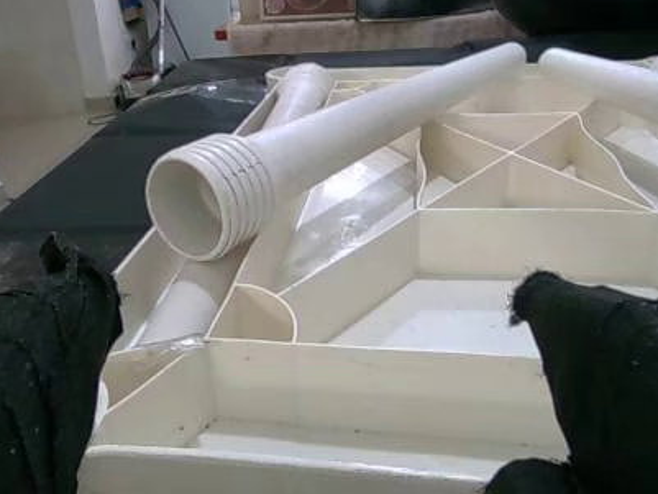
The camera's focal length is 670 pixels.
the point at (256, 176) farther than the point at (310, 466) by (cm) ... 11
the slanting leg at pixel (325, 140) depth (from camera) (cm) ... 33
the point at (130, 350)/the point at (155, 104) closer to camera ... point at (130, 350)
